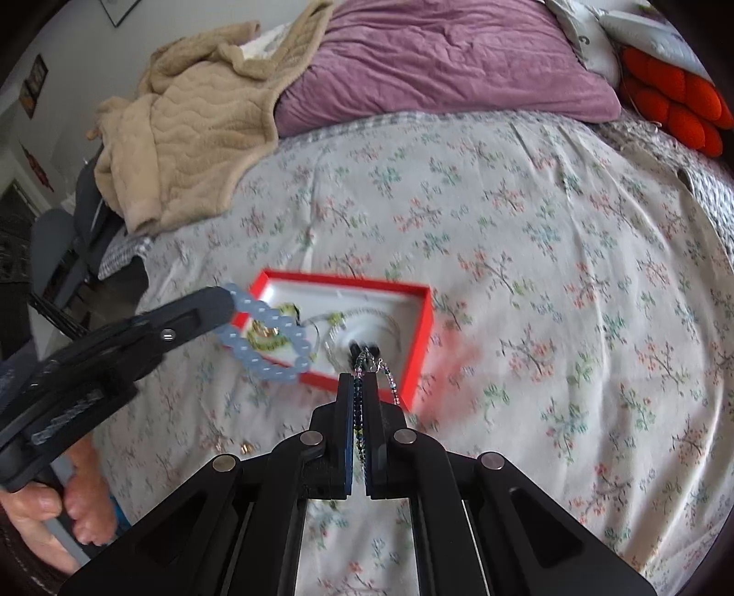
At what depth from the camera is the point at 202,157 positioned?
539mm

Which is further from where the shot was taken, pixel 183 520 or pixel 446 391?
pixel 446 391

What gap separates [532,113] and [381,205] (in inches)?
15.22

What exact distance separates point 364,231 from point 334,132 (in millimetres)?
273

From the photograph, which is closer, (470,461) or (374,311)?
(470,461)

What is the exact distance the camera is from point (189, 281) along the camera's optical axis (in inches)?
17.92

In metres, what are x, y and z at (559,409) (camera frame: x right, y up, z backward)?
(0.162, -0.081, -0.177)

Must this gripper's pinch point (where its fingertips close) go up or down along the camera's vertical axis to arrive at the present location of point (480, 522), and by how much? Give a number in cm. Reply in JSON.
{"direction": "down", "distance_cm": 1.6}

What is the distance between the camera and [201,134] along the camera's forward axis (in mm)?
522

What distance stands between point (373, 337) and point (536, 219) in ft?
0.770

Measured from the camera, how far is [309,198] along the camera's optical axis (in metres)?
0.391

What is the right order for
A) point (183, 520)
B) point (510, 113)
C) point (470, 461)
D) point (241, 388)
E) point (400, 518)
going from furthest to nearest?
1. point (510, 113)
2. point (241, 388)
3. point (400, 518)
4. point (470, 461)
5. point (183, 520)

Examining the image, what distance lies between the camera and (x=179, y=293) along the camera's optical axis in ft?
1.469

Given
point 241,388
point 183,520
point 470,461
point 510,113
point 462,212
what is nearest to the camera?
point 183,520

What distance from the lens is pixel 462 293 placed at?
0.861 feet

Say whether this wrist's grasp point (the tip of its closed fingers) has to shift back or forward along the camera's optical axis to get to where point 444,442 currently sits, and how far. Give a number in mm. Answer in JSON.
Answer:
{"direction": "forward", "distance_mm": 65}

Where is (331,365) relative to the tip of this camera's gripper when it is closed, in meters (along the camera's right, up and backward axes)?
(-0.024, -0.010, -0.103)

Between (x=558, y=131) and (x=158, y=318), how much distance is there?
0.533m

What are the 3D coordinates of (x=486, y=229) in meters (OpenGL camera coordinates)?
(0.142, 0.090, -0.287)

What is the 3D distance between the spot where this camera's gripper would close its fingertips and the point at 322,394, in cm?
13.8

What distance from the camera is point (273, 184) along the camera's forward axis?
43.7 cm

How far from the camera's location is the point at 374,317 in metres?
0.244

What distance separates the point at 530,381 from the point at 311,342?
0.192 m

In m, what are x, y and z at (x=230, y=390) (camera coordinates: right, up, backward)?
(-0.143, -0.089, -0.280)

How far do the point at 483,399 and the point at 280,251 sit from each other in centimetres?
30.8

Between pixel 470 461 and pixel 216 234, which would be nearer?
pixel 470 461

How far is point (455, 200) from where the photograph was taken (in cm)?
32.1
